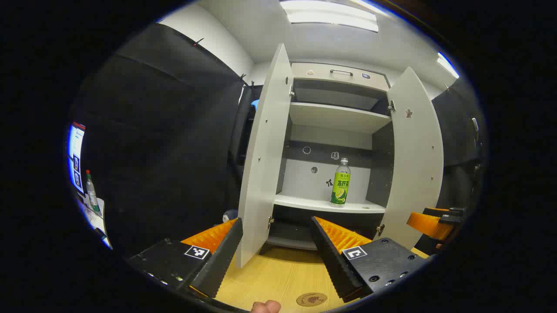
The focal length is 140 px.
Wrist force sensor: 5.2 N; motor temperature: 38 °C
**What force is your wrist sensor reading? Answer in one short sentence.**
My wrist force sensor reads 5.2 N.

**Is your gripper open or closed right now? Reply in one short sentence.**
My gripper is open.

**Tell me the distance between the camera and the spot at (x=253, y=193). Reply in plain English.**
26.7 cm or so.

**Guess how far the cabinet located at (x=335, y=74) is from the lens. Reply in plain English.**
50.5 cm from the camera.

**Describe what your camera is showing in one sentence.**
A fisheye view shows my black and orange gripper fingers in front of a white cabinet with its doors open and a green-labelled bottle on a shelf, with dark curtains around it.

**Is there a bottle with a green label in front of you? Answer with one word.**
Yes

